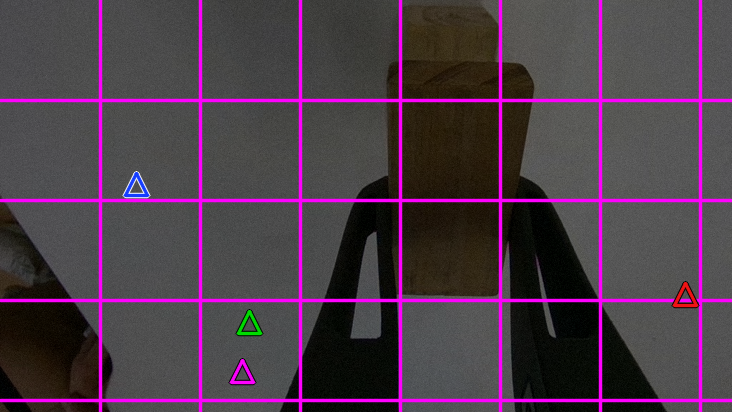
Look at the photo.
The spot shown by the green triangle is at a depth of 26.8cm.
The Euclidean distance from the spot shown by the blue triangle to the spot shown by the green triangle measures 9.8cm.
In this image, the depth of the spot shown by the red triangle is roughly 26.2cm.
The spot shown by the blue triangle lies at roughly 21.9cm from the camera.
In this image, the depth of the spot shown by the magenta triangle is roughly 29.1cm.
